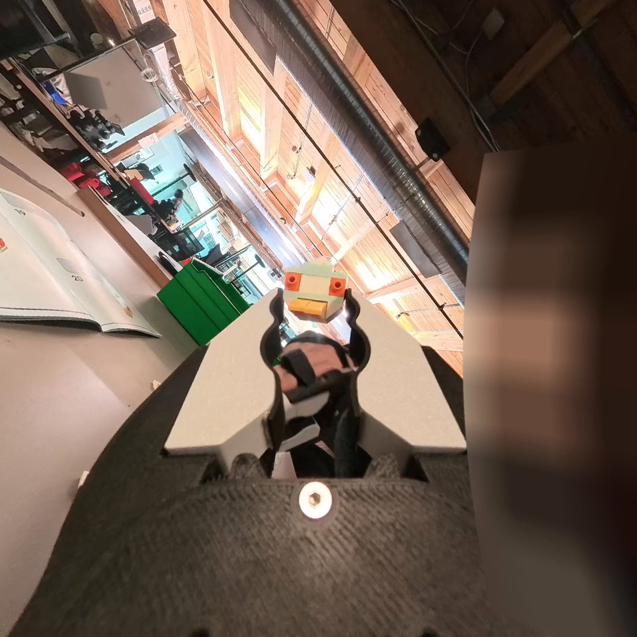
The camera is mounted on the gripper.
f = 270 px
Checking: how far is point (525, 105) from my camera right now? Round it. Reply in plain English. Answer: Maybe 7 ft.
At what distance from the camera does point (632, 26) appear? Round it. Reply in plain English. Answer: I'd say 5 ft.
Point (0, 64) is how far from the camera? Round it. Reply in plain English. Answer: It's about 5 ft away.
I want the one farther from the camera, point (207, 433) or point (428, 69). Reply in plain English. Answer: Point (428, 69) is the farther one.
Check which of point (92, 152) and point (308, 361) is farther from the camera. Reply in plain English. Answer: It's point (92, 152).
